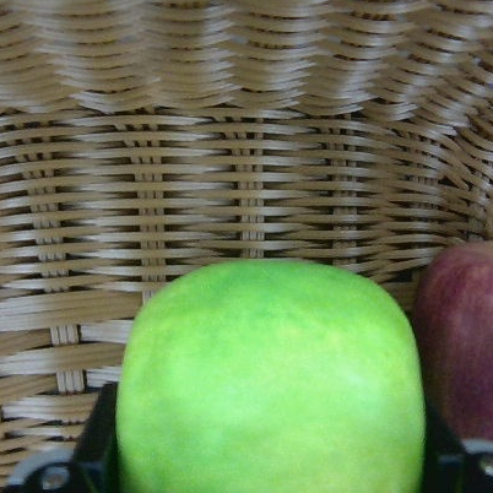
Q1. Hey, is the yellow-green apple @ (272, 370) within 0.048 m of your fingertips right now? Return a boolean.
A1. True

